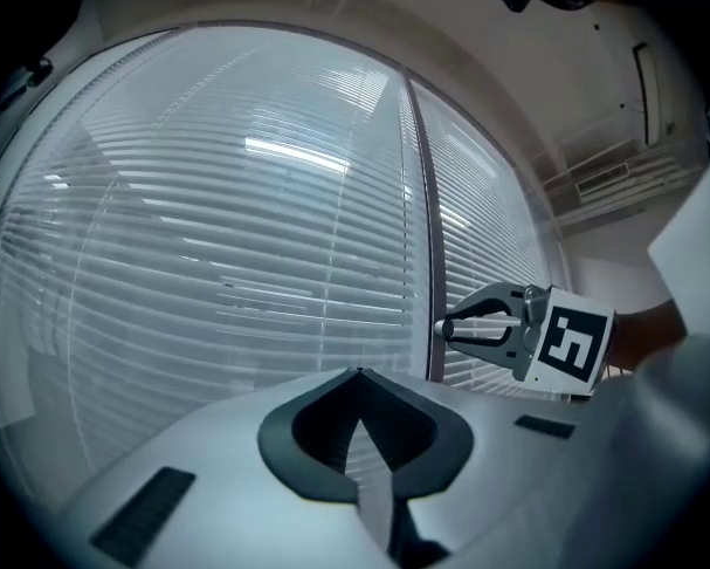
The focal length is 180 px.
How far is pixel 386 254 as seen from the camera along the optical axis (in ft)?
0.860

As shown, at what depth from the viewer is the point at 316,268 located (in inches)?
8.63

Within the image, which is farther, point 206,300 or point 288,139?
point 288,139

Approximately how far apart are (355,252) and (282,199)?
12.4 centimetres

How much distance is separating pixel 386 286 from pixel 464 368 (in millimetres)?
236

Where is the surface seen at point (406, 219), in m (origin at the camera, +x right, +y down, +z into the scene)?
(0.088, -0.112, 0.288)

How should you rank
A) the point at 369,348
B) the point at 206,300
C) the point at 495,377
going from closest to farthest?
the point at 206,300 → the point at 369,348 → the point at 495,377

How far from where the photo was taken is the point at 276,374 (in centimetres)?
17.9

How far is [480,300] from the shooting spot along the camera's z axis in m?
0.210

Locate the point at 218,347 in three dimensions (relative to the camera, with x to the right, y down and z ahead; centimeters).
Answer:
(-15.1, 6.8, 16.1)

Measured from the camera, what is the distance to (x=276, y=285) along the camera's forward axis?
0.197 m

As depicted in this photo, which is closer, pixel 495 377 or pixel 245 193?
pixel 245 193

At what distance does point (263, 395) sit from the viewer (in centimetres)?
6.7

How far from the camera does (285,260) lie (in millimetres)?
207

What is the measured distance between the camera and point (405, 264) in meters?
0.271

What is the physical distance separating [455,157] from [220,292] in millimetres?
649

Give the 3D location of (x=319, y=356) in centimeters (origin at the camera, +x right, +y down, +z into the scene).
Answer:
(-4.2, 8.7, 20.1)

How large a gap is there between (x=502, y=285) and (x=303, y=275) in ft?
0.852

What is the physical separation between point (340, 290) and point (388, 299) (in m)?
0.072

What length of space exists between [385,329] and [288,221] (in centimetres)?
19.6

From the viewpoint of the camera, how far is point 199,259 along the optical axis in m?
0.167

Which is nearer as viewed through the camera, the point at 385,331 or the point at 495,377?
the point at 385,331

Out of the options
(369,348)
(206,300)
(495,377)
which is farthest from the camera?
(495,377)
